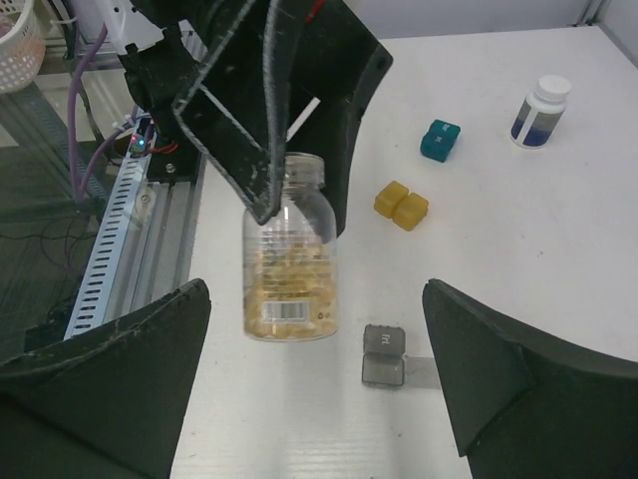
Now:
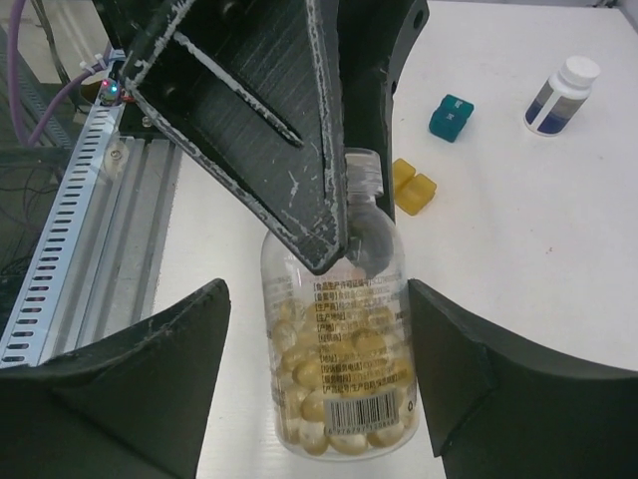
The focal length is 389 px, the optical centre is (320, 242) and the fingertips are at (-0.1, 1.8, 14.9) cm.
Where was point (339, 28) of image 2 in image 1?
[291, 80]
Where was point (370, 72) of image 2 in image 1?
[338, 103]
